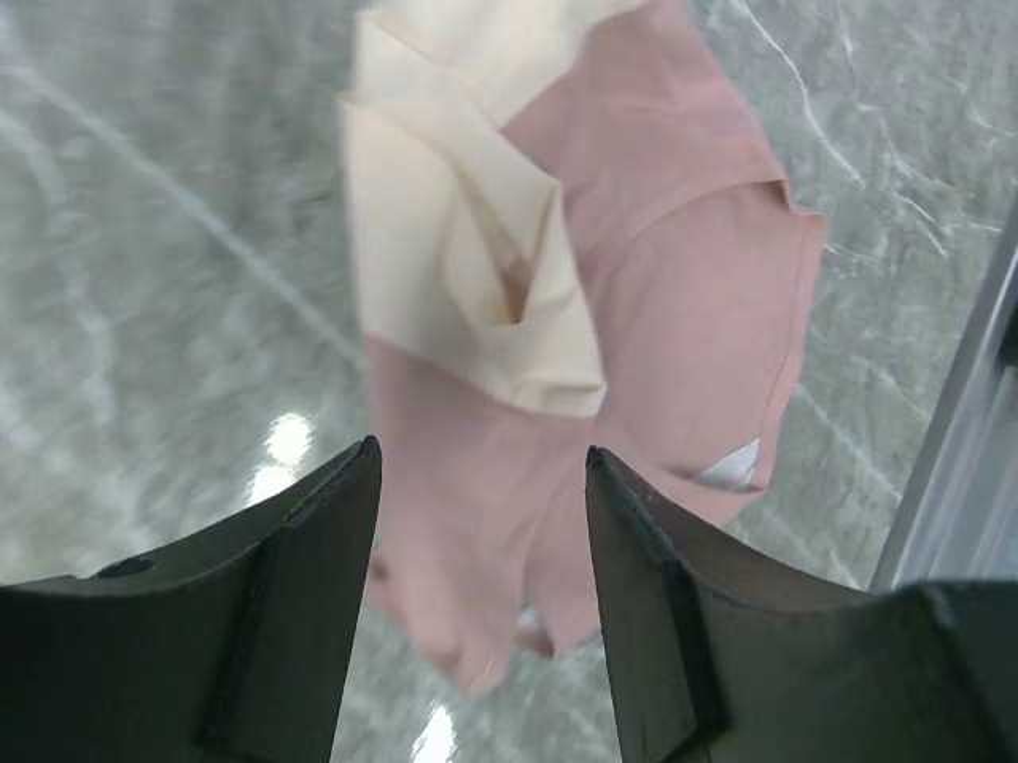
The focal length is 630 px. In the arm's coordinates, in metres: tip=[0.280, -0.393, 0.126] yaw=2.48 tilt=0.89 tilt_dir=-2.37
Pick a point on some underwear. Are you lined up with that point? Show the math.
Underwear: pixel (637, 318)
Where the gripper would land if lowered straight down: (449, 428)
Offset right in the image ~ 0.081 m
Offset up in the image ~ 0.048 m
Image right, in the arm's axes = (cos(yaw), sin(yaw)) = (cos(2.48), sin(2.48)) = (-0.789, 0.614)
Image up, in the arm's axes = (-sin(yaw), cos(yaw)) = (-0.614, -0.789)
Move = offset right * image right + offset up * image up = 0.081 * (-0.789, 0.614) + 0.048 * (-0.614, -0.789) = (-0.093, 0.012) m
Target = tip + move = (0.280, -0.393) + (-0.093, 0.012) = (0.187, -0.381) m
Length of the move = sqrt((-0.093)**2 + 0.012**2) = 0.094 m
Lined up (within 0.02 m)? 0.094 >= 0.02, so no
